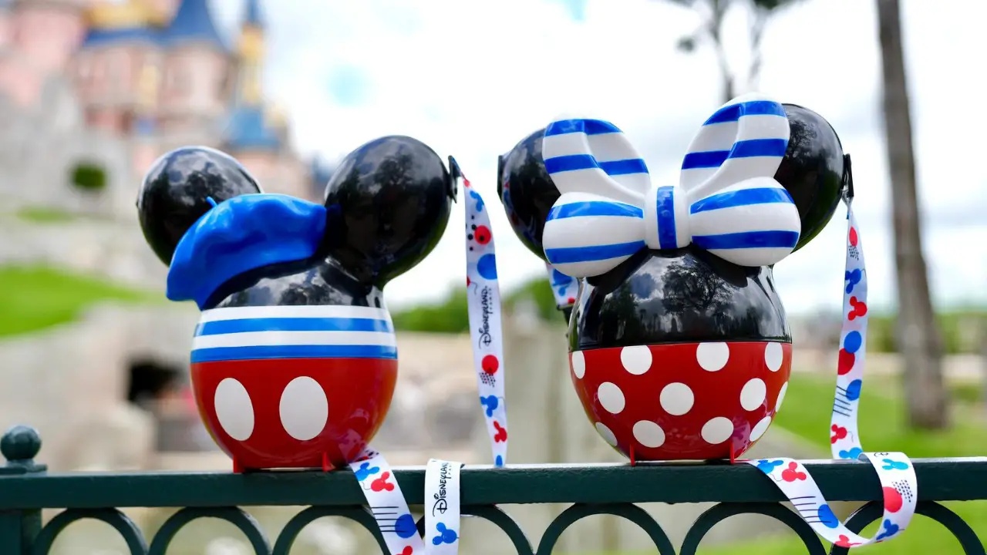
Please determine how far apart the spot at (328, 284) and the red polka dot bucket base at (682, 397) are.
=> About 0.289 meters.
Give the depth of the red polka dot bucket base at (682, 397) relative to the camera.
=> About 0.954 meters.
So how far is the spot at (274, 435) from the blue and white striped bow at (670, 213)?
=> About 0.343 meters.
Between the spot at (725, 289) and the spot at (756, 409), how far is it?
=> About 0.093 meters.
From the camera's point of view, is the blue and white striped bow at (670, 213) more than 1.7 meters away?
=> No.
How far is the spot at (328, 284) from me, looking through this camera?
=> About 1.027 meters.
